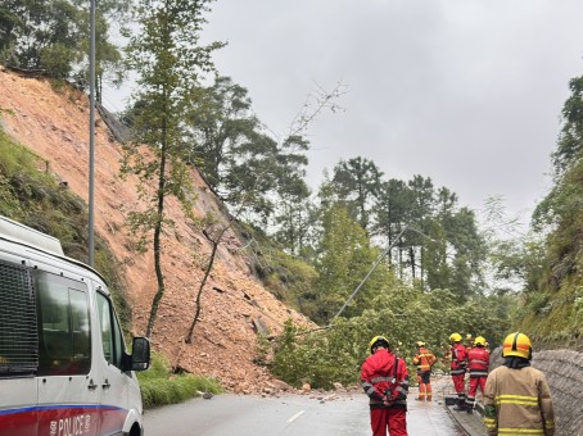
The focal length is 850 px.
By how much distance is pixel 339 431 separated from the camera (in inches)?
640

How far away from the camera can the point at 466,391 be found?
23.3 m

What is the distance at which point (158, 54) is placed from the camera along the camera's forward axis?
28.5 meters

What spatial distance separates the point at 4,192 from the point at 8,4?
792 inches

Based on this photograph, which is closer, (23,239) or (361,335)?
(23,239)

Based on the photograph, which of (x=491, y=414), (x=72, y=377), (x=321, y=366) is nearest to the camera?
(x=72, y=377)

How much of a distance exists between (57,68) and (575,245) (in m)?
27.6

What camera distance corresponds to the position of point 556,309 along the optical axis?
21.9m

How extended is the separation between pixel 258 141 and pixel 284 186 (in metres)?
7.47

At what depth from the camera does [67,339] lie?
6.84 meters

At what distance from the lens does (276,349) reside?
32232 millimetres

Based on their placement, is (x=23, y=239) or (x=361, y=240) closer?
(x=23, y=239)

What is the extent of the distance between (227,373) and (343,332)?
4684 millimetres

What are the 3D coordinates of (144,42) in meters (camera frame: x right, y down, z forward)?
(-4.98, -5.86, 28.56)

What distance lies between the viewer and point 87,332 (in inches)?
292

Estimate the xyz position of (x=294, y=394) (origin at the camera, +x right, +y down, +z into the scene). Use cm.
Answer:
(8, 602, 2867)

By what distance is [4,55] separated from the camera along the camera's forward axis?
1607 inches

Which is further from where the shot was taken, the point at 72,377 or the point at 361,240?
the point at 361,240

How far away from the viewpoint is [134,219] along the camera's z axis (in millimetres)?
30277

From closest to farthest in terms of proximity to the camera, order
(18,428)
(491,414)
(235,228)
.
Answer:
(18,428) → (491,414) → (235,228)

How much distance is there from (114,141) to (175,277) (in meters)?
11.8

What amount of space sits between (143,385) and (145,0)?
1450cm

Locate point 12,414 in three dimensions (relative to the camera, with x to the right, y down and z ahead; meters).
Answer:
(-1.87, 1.32, 5.47)
